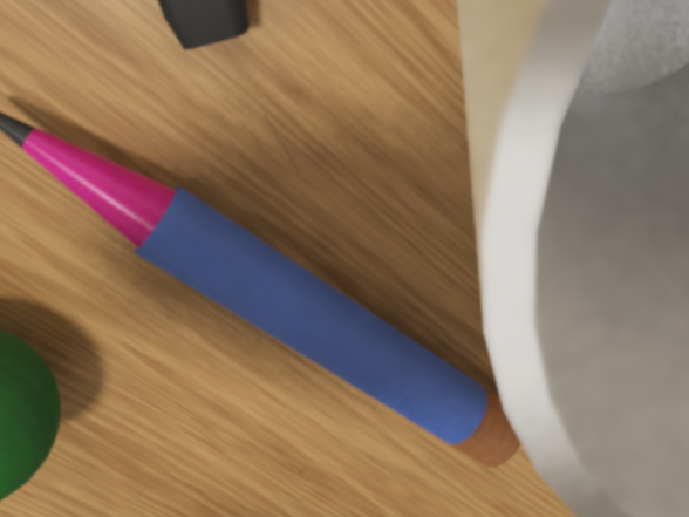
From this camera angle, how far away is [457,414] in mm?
158

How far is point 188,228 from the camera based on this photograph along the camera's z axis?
0.441 feet

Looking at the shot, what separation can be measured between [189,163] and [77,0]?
36mm

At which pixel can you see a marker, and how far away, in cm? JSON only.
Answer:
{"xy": [277, 296], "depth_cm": 14.1}

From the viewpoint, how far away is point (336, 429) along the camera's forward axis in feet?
0.596

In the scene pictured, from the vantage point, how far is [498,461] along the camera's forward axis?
165 millimetres

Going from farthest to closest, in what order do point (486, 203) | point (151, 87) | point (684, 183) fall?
point (151, 87) → point (684, 183) → point (486, 203)

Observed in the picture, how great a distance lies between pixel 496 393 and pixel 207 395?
0.072 m

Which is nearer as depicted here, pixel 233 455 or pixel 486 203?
pixel 486 203

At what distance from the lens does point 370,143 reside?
0.140 metres

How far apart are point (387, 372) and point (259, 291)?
0.034m

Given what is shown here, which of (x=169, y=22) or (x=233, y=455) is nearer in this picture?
(x=169, y=22)

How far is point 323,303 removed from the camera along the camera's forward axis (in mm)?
146

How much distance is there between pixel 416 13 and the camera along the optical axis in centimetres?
12.7

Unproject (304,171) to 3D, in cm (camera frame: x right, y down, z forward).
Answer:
(-0.8, -1.8, 14.3)

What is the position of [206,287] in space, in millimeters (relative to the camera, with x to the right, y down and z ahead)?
(-27, 6, 140)

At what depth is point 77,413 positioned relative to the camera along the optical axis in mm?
178

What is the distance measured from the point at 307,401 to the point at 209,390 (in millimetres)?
25
